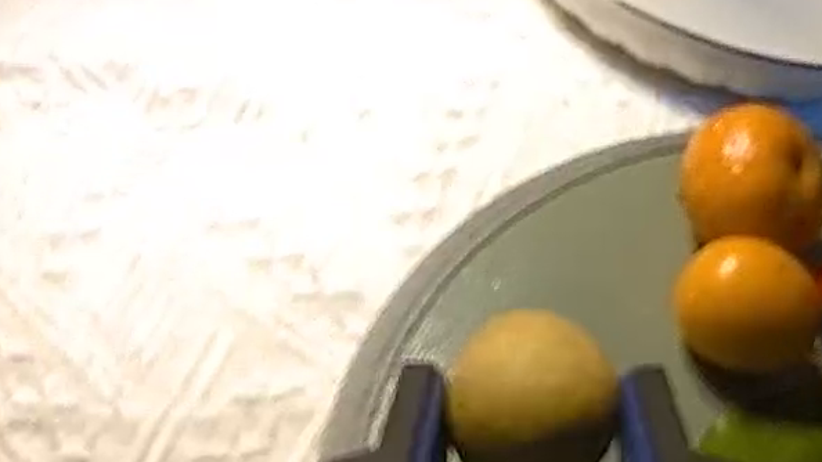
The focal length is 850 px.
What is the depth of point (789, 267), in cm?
19.6
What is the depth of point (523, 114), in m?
0.28
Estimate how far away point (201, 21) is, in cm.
27.5
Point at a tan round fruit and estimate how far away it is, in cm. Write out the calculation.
Location: (529, 419)
Opposite edges: (444, 403), (617, 403)
Span in pixels = 617 - 444 = 173 px
True span ≈ 2.4 cm
Depth = focal length × true span / span in pixels = 850 × 2.4 / 173 = 11.8 cm
